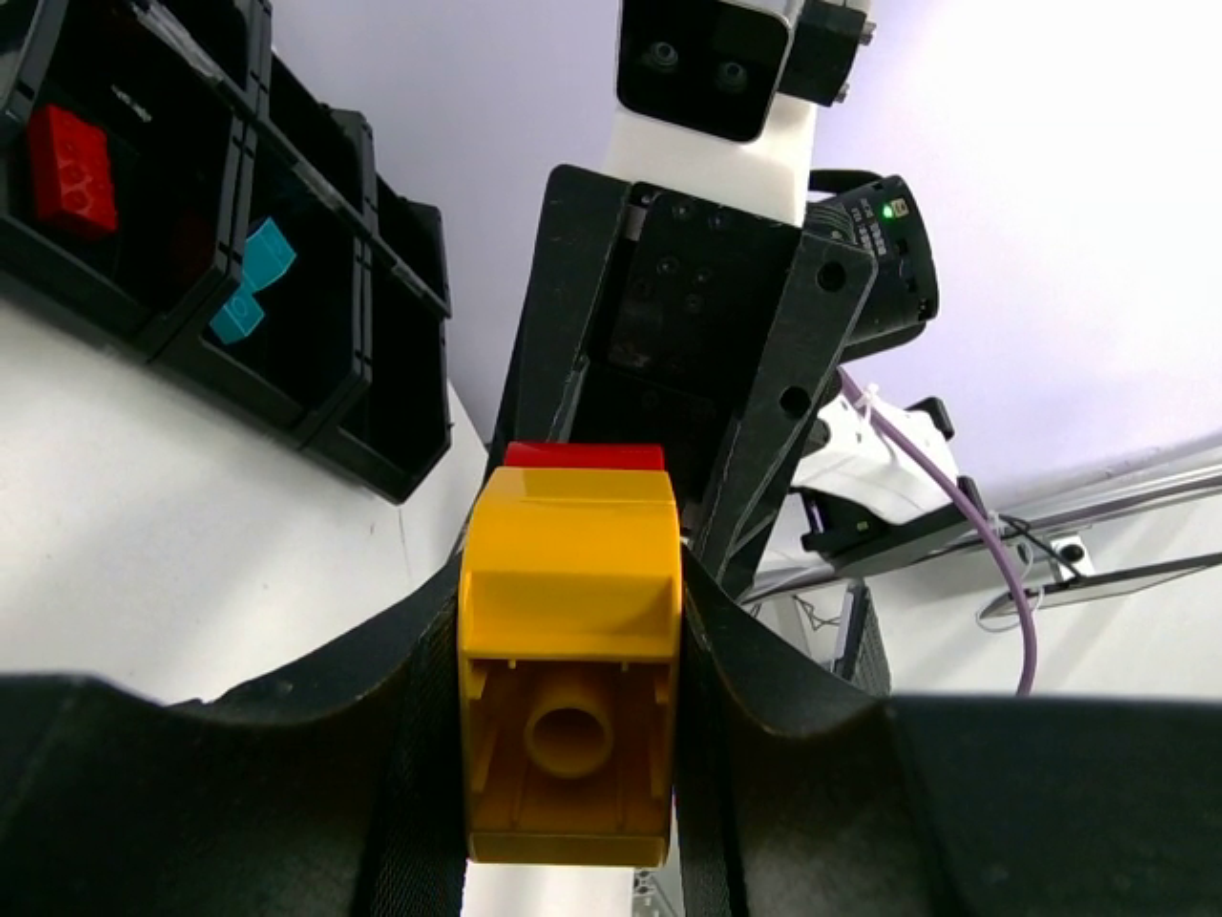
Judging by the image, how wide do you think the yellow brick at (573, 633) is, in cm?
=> 3.0cm
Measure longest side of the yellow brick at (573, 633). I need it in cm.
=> 7.1cm
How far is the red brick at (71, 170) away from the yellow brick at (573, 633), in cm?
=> 45.5cm
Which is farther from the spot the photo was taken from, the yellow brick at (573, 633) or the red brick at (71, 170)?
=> the red brick
